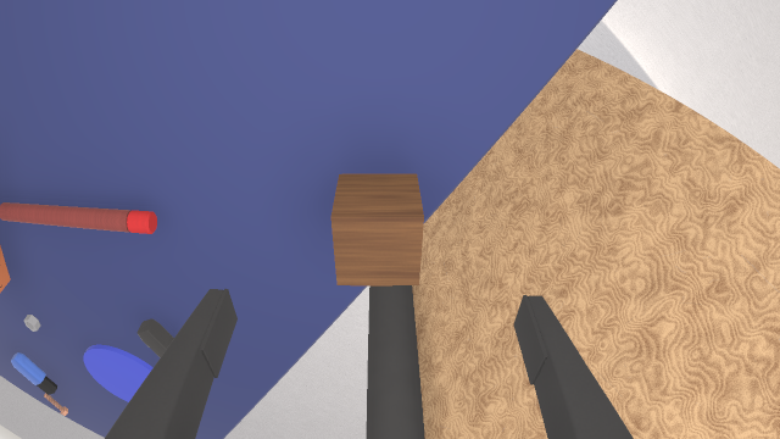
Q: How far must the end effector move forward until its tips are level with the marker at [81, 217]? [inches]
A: Roughly 1.9 in.
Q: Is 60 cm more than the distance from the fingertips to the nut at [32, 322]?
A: Yes.
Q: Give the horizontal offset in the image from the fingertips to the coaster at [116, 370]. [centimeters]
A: From here, 21.2 cm to the left.
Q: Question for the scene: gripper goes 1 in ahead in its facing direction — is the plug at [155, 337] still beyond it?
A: Yes.
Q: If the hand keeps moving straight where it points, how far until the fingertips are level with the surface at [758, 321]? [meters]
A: About 0.060 m.
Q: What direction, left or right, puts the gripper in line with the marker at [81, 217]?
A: Left, no doubt.
